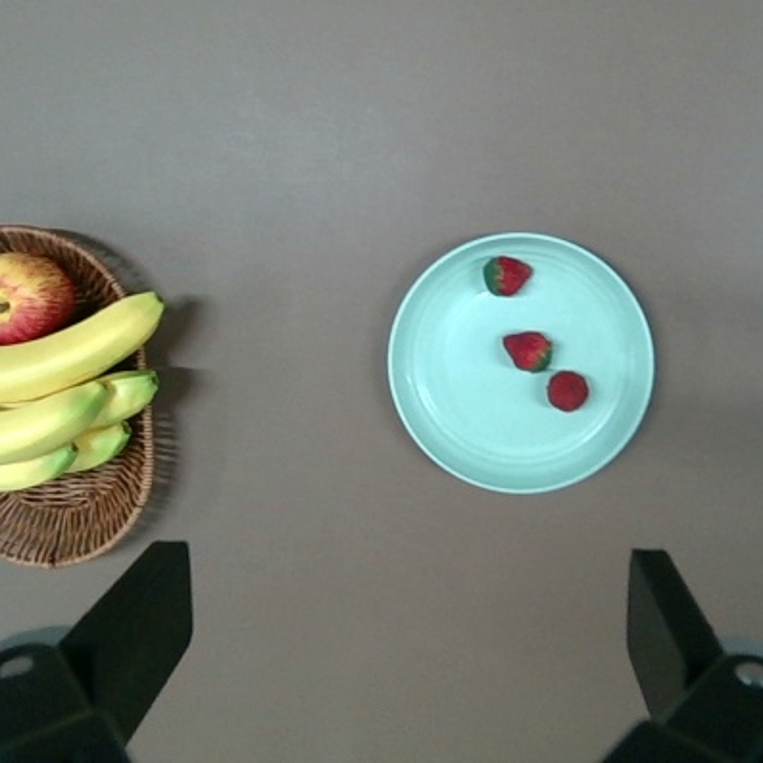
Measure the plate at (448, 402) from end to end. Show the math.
Real size ~ 20.1 cm
Opposite edges: (387, 363), (654, 363)
Size in pixels = 654 - 387 = 267 px
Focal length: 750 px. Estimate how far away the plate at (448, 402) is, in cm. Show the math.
Distance = focal length * real size / size in pixels = 750 * 20.1 / 267 = 56.5 cm
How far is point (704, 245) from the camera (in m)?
0.564
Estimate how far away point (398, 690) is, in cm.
62.8
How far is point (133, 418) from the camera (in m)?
0.597
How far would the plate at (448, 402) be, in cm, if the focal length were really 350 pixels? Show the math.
Distance = focal length * real size / size in pixels = 350 * 20.1 / 267 = 26.3 cm
